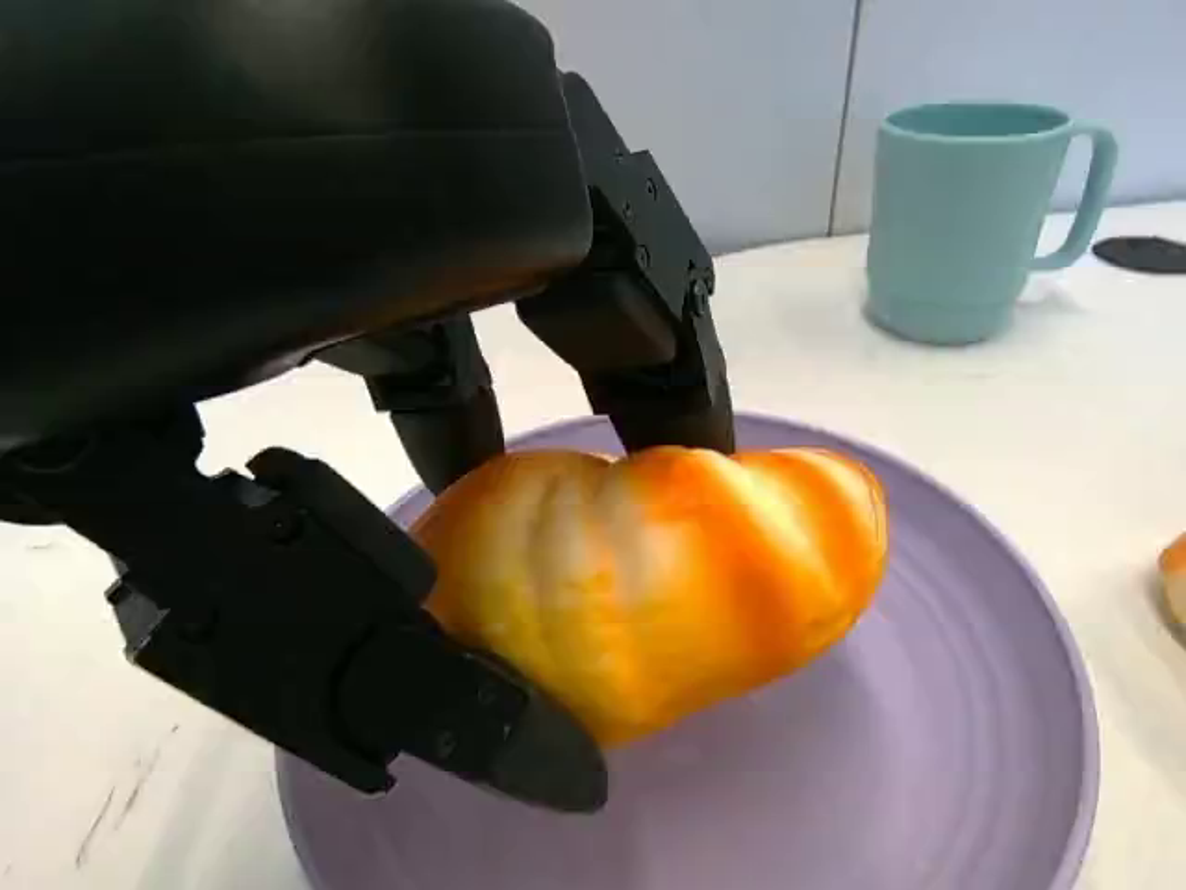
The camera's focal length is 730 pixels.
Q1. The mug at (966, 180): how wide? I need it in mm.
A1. 100

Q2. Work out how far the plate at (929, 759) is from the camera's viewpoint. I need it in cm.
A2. 17.2

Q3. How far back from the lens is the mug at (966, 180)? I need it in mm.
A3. 283

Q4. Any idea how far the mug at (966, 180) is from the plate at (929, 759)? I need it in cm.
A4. 22.0

